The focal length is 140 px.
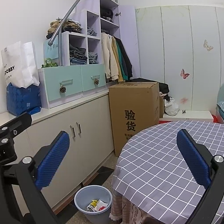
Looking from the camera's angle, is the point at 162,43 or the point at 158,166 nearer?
the point at 158,166

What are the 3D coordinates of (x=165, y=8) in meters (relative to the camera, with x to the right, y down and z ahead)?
(0.692, -1.354, 1.319)

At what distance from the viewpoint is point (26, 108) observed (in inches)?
31.13

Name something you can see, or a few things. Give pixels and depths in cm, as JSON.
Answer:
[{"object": "checked tablecloth", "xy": [166, 155], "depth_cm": 44.1}]

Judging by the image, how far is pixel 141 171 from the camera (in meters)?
0.391

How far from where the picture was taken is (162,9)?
1350 mm

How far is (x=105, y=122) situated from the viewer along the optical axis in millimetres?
1384

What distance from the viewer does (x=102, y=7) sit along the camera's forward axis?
1.444 metres

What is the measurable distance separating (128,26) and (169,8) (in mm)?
644

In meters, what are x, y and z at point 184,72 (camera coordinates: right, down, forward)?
(0.926, -0.486, 1.525)

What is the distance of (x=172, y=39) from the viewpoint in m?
1.446

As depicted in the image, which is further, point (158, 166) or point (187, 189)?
point (158, 166)

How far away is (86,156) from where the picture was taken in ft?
3.769

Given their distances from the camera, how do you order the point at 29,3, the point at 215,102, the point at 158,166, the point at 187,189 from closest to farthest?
the point at 187,189, the point at 158,166, the point at 29,3, the point at 215,102

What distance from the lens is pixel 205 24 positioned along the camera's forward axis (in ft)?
3.763

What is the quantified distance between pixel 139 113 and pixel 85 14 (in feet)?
3.638

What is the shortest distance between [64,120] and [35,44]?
2.585 feet

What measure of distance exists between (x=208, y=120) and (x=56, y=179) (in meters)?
1.612
